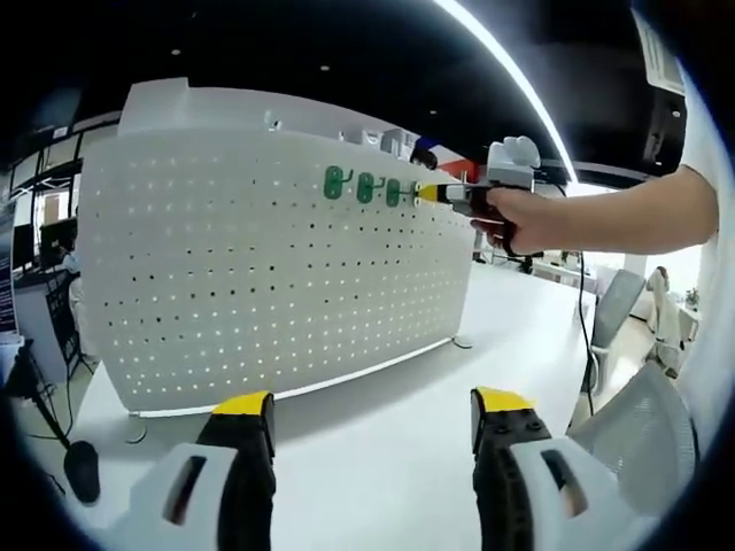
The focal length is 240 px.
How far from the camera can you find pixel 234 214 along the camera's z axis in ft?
0.780

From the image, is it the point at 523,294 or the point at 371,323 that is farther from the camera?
the point at 523,294

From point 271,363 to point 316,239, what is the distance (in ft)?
0.607

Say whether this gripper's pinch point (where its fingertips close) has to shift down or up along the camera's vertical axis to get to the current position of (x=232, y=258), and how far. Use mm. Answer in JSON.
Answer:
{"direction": "up", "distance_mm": 76}

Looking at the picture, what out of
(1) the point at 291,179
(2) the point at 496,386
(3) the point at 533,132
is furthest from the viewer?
(3) the point at 533,132

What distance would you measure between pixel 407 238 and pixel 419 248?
3.9 cm

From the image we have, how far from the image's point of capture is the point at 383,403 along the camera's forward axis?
352 mm

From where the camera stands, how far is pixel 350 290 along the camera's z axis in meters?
0.362

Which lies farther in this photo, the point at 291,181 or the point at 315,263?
the point at 315,263

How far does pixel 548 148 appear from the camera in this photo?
121.30 inches

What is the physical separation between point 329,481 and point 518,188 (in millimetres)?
427

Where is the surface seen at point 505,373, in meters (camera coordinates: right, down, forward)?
(0.286, 0.197, 0.431)

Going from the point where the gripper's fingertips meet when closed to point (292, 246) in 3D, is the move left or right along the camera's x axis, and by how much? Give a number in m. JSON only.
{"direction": "left", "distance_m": 0.096}

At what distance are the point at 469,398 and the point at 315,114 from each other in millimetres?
3174

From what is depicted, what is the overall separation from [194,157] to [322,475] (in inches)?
15.22

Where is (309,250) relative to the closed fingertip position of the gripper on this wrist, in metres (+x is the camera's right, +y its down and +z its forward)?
(-0.077, -0.089, 0.182)

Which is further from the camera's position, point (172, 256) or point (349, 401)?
point (349, 401)

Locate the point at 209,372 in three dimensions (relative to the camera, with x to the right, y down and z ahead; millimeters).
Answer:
(-216, 123, 257)

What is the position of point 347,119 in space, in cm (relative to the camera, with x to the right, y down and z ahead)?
(-30.9, -211.2, 268.8)

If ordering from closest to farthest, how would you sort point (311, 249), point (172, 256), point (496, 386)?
point (172, 256) < point (311, 249) < point (496, 386)

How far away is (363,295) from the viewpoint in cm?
37.8

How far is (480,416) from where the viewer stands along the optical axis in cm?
8.4

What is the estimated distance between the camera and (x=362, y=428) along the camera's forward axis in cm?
29.5

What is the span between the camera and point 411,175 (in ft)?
1.221

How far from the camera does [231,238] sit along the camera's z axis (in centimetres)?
24.3

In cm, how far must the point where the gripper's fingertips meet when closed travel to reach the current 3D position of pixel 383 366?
34.7

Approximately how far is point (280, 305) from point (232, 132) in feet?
0.743
